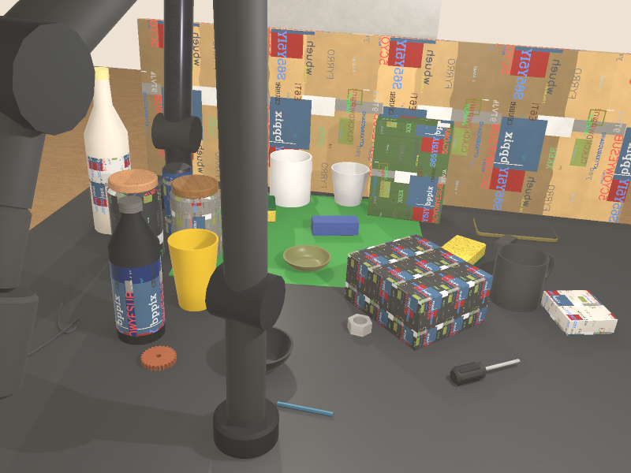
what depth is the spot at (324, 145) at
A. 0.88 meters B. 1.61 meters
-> B. 1.61 meters
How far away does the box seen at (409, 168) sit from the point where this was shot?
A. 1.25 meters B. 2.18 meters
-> A. 1.25 meters
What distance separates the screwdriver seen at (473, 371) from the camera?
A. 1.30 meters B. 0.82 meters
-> B. 0.82 meters
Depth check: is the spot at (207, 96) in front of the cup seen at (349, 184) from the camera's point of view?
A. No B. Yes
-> A. No
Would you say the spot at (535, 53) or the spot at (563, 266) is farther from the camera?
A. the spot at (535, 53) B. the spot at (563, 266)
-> A. the spot at (535, 53)
